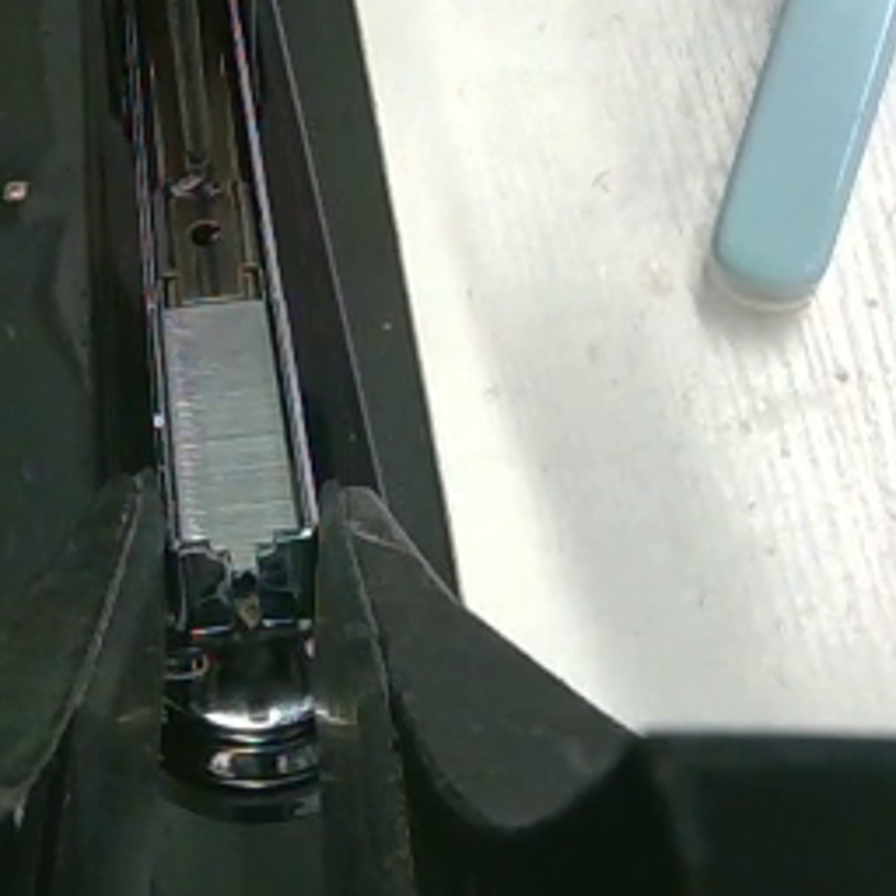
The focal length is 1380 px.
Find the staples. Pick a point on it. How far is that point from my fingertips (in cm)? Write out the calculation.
Where the fingertips would meet: pixel (242, 515), depth: about 14.9 cm
Staples: pixel (232, 425), depth: about 13.9 cm
Forward = object depth - fingertip depth = 13.9 - 14.9 = -1.0 cm
Right of the fingertips: about -0.1 cm
Down from the fingertips: about -1.0 cm
Straight-line distance = sqrt(forward^2 + right^2 + down^2) = sqrt((-1.0)^2 + (-0.1)^2 + (-1.0)^2) = 1.4 cm
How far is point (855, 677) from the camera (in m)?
0.338
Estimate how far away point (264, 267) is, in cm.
14.0
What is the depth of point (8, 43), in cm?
43.8
